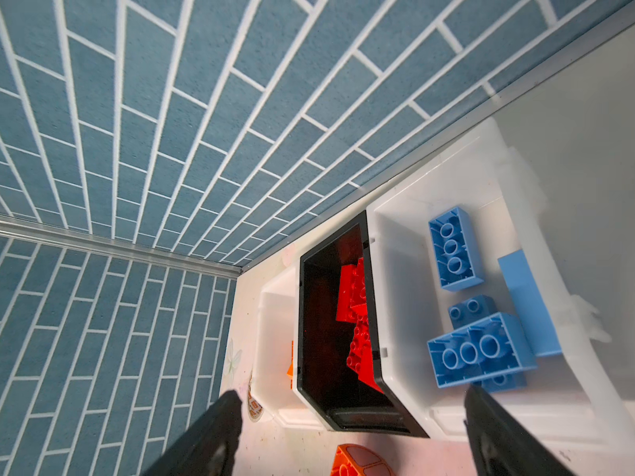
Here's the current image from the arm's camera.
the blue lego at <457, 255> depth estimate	23.4 cm
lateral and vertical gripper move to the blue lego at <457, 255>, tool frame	right 9.6 cm, down 2.3 cm
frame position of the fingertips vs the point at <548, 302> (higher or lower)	lower
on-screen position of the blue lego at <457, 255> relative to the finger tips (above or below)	above
